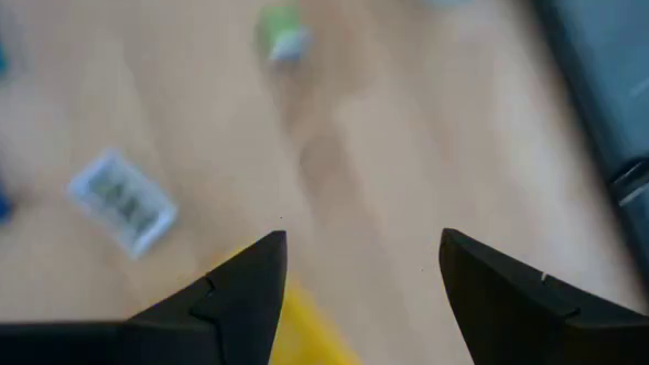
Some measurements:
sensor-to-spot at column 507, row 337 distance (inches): 2.8
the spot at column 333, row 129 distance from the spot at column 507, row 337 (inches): 9.4
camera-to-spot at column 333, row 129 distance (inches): 11.7
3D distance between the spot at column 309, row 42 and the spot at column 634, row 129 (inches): 14.2
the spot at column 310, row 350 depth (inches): 9.4
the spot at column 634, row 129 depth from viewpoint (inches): 14.8
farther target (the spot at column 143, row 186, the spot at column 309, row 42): spot at column 309, row 42
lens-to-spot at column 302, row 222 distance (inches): 11.0
